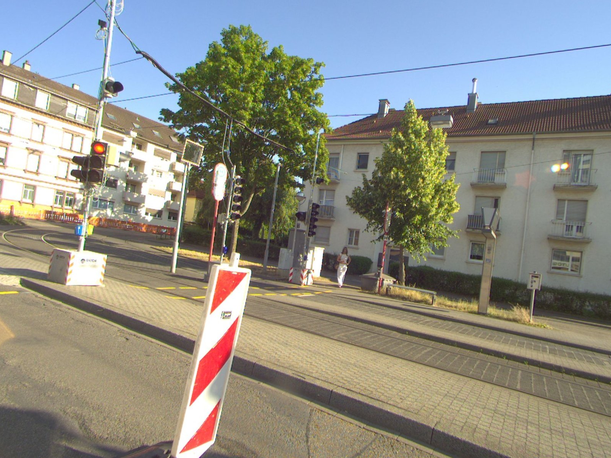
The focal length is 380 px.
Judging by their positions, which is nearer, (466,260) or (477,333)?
(477,333)

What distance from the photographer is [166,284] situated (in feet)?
34.6

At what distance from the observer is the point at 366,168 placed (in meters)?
29.2

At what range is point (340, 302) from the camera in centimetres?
1200

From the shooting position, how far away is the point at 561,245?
21882 mm

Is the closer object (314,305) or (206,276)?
(314,305)

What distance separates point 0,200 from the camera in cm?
4013

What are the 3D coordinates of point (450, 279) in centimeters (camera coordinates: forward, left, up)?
(2113, -824, -277)

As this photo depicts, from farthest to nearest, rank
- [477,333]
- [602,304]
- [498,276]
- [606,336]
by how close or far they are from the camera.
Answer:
1. [498,276]
2. [602,304]
3. [606,336]
4. [477,333]

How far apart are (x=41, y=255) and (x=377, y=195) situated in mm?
12144

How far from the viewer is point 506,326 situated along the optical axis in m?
11.0

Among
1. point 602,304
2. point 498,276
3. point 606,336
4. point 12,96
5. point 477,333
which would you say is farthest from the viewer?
point 12,96

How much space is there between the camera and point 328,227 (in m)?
30.4

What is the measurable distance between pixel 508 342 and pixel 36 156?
49.4 meters

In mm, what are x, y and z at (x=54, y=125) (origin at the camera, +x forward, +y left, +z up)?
(43810, 28376, 11210)

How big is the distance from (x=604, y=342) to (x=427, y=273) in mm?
11220

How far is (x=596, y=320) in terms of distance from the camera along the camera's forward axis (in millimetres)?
17341

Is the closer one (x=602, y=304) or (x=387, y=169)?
(x=387, y=169)

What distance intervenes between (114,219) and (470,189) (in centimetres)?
4379

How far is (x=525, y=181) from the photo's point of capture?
23.2 m

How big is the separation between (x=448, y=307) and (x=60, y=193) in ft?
171

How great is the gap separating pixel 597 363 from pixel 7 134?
50896mm

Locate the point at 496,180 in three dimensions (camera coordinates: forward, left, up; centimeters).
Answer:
(2403, -1232, 300)
